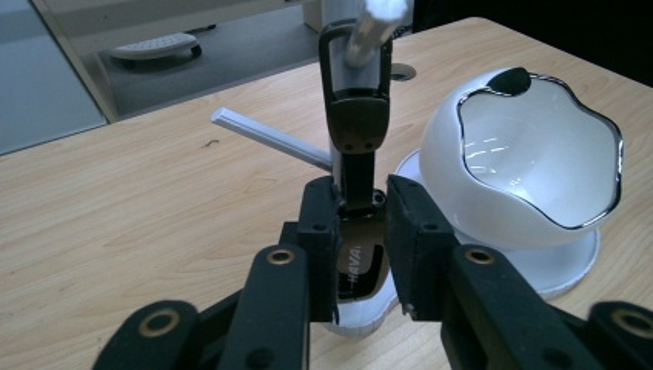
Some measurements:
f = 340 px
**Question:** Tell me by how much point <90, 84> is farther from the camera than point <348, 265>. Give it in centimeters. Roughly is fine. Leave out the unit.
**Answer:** 104

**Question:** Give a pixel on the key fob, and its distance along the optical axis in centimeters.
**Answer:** <354, 154>, 10 cm

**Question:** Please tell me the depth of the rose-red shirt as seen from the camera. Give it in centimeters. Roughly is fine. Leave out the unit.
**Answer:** not in view

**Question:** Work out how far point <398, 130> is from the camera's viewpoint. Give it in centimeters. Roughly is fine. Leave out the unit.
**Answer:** 38

